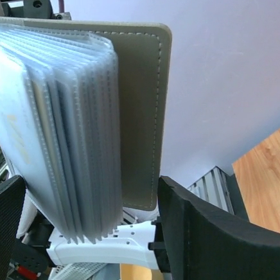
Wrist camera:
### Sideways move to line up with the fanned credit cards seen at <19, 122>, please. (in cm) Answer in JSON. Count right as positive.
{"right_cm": -2.8}

